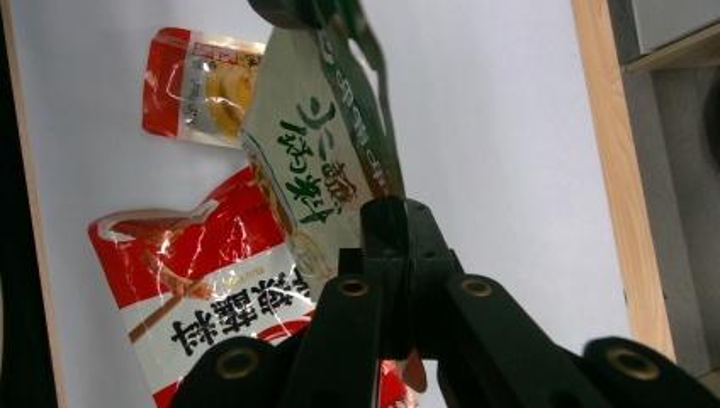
Given 3.2 centimetres, is point column 449, row 356 nearer the camera than that? no
How far does the camera sit from point column 118, row 85 in cm? Round it. Just the number. 25
More than 11 centimetres between the camera and point column 304, row 203? yes
At what distance from the camera does point column 211, row 143 appear in cm? Round it. Just the number. 25
Which is nearer in depth, point column 347, row 179 or point column 600, row 87? point column 347, row 179
